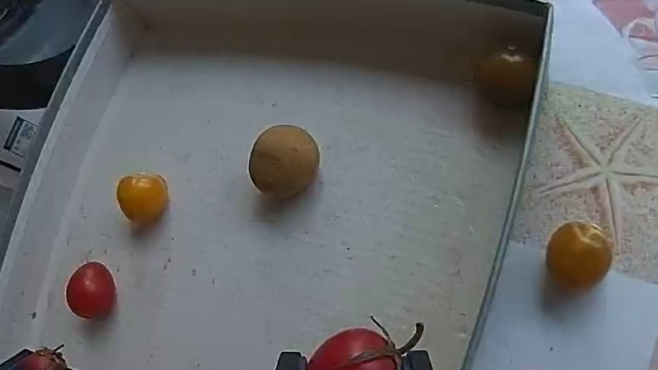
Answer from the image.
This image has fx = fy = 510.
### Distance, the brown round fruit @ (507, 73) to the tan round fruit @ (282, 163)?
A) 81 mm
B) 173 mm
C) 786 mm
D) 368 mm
A)

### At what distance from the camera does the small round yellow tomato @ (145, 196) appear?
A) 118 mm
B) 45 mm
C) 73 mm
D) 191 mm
D)

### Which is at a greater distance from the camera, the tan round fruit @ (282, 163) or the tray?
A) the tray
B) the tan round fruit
A)

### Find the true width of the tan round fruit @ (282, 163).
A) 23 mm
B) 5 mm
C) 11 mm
A)

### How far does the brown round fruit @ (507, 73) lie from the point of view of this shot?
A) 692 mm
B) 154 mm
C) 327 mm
B)

